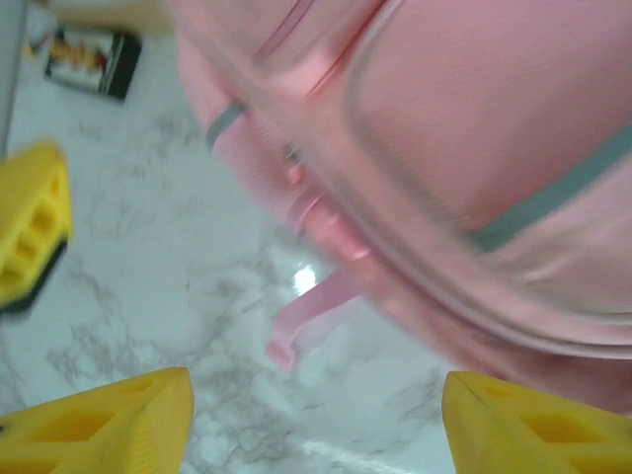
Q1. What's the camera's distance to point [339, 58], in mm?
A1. 177 mm or so.

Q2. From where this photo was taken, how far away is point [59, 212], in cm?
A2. I'd estimate 15.8 cm.

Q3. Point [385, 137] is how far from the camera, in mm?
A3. Around 156 mm.

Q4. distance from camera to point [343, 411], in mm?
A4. 267 mm from the camera.

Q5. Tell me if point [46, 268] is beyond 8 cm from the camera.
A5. Yes

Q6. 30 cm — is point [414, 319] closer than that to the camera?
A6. Yes

